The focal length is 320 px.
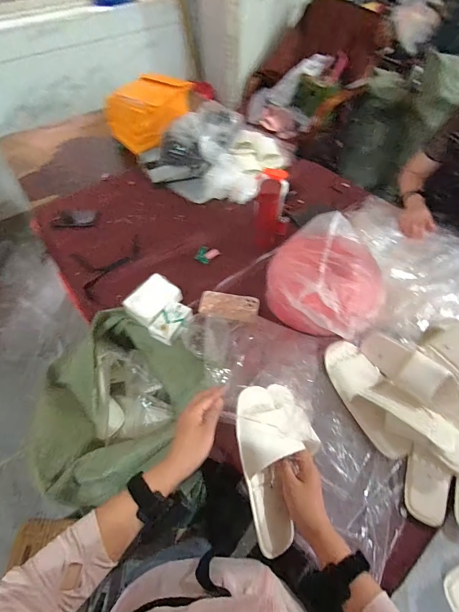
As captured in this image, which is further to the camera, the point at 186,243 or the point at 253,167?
the point at 253,167

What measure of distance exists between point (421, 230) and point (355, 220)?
19.6 cm

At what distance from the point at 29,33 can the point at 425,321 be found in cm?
205.5

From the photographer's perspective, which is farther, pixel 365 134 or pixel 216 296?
pixel 365 134

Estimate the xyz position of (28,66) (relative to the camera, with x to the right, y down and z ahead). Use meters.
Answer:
(-0.954, -1.137, 1.505)

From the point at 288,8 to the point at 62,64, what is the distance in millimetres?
1179

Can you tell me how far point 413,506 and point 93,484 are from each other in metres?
0.648

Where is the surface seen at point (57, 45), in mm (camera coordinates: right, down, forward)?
(-847, -1285, 1565)

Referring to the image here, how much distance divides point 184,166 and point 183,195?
0.343ft

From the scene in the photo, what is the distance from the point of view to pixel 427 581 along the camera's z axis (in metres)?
0.566

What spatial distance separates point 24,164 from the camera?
1230mm

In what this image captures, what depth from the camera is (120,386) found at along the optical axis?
0.815 meters

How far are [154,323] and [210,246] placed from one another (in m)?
0.336

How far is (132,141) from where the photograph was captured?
1.246 meters

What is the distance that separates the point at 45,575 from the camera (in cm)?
32.0

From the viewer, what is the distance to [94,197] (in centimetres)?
115.1

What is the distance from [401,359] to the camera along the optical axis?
71.1 cm

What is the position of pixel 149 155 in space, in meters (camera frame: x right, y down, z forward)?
(-0.320, -0.600, 1.262)

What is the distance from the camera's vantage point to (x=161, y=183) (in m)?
1.195

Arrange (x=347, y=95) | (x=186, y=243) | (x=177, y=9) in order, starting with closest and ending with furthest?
(x=186, y=243) → (x=347, y=95) → (x=177, y=9)

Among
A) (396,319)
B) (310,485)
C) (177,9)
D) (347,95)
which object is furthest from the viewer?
(177,9)

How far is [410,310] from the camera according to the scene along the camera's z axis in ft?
2.731

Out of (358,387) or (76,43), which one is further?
(76,43)
